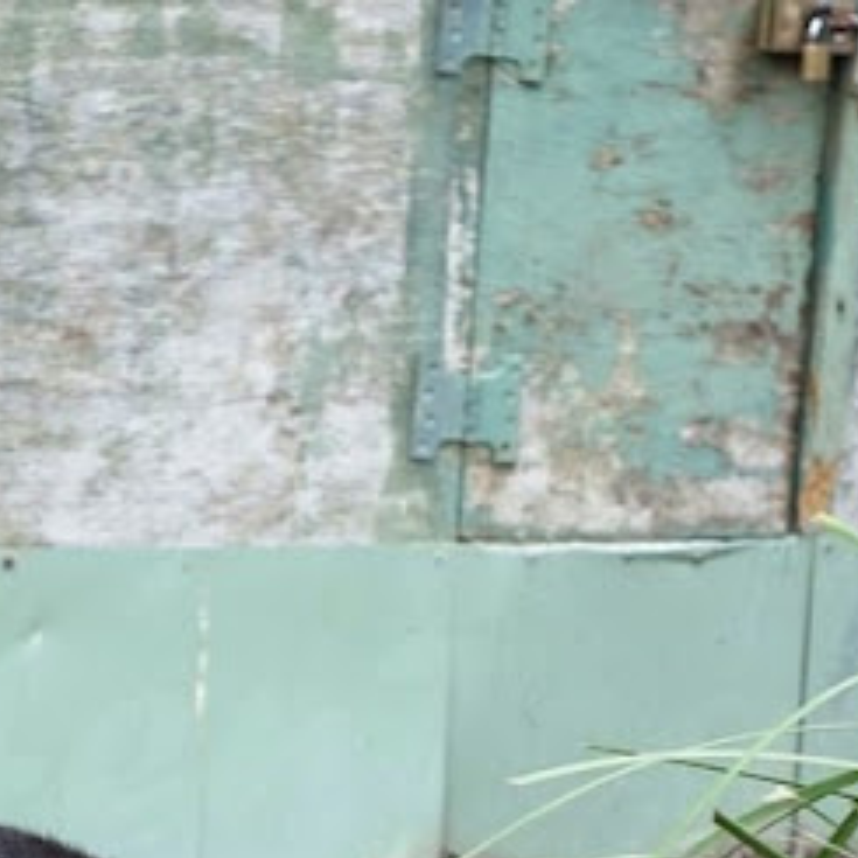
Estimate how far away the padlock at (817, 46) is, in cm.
829.7
